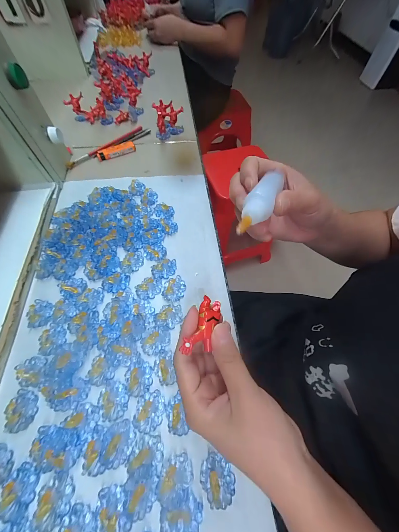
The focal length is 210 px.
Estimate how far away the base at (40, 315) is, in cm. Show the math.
Edges: (39, 299), (39, 327)
Actual size ≈ 3.5 cm
Size in pixels = 327 - 299 = 28 px
Depth = focal length · actual size / size in pixels = 210 · 3.5 / 28 = 26.2 cm
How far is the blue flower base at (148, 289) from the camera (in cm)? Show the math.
Edges: (135, 287), (161, 287)
Actual size ≈ 3.6 cm
Size in pixels = 161 - 135 = 26 px
Depth = focal length · actual size / size in pixels = 210 · 3.6 / 26 = 29.1 cm
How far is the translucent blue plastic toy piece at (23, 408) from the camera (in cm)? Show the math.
Edges: (31, 390), (9, 433)
Actual size ≈ 5.0 cm
Size in pixels = √((31 - 9)² + (433 - 390)²) = 48 px
Depth = focal length · actual size / size in pixels = 210 · 5.0 / 48 = 21.9 cm
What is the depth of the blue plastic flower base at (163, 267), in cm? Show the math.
Edges: (151, 269), (176, 269)
Actual size ≈ 3.7 cm
Size in pixels = 176 - 151 = 25 px
Depth = focal length · actual size / size in pixels = 210 · 3.7 / 25 = 31.1 cm
